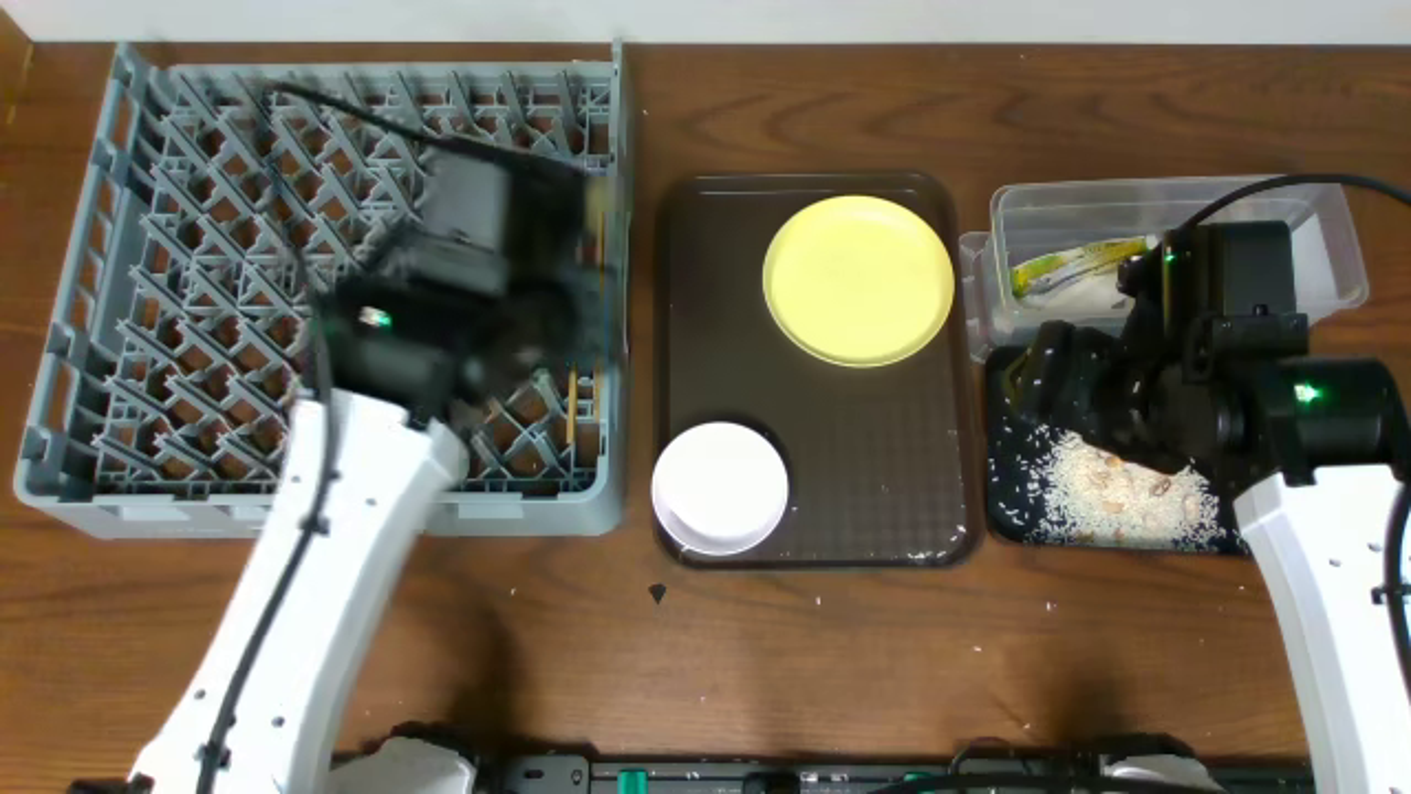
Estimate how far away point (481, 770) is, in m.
0.697
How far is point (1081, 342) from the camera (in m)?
0.635
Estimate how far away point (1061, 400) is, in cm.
63.3
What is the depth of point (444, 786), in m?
0.646
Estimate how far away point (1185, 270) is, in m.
0.546
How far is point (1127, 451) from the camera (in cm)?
64.2
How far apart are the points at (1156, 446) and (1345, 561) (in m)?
0.167
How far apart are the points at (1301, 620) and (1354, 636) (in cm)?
2.7
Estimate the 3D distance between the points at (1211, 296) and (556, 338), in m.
0.359
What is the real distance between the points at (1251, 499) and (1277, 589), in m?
0.043
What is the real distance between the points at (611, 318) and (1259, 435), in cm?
35.3
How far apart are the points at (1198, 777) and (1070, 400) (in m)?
0.256
